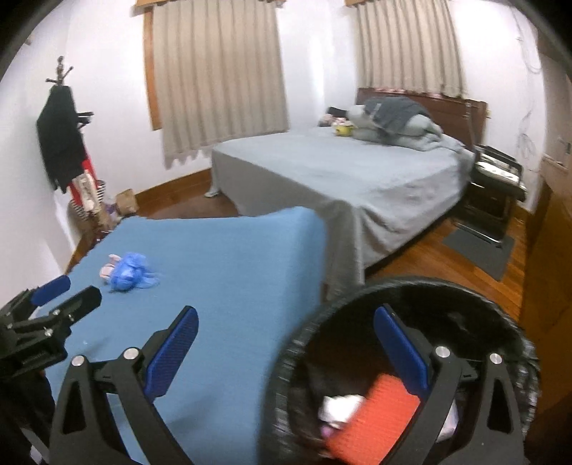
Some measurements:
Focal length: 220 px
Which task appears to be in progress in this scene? Crumpled items appear to be in the process of being cleared from a surface into a container.
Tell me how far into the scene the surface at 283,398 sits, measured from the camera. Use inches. The camera is 6.4 in from the surface at 283,398.
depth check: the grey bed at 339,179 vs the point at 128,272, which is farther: The grey bed.
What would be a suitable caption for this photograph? Gripper arms extend over a blue surface and a dark round container in a bedroom.
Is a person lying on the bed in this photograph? No, nobody is lying on the bed.
